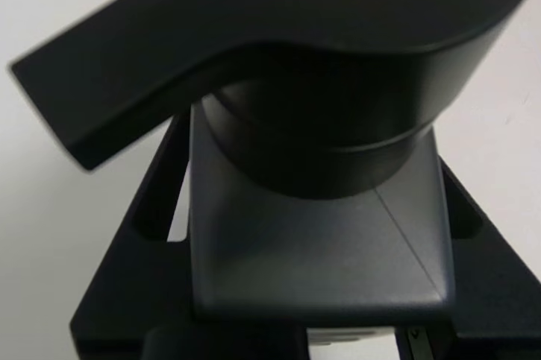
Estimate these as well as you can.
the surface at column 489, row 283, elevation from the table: 0.092 m
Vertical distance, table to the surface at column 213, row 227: 0.103 m
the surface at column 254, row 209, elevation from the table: 0.104 m
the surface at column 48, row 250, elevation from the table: 0.000 m
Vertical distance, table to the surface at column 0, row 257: 0.000 m
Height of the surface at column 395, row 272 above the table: 0.101 m
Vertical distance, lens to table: 0.185 m
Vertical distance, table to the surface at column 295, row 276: 0.102 m
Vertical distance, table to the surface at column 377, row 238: 0.103 m
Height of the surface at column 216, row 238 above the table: 0.103 m
